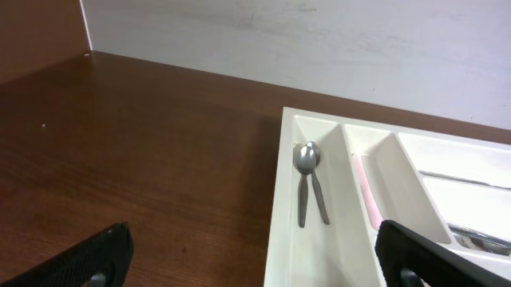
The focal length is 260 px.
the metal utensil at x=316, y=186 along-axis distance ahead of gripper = 22 cm.
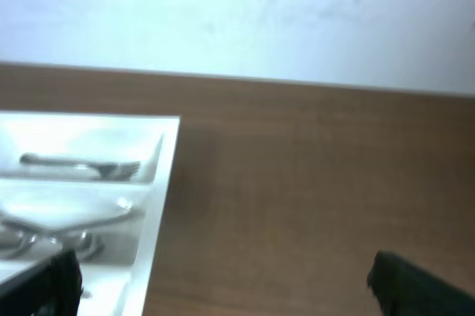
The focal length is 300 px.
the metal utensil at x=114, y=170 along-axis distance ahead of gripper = 31 cm.
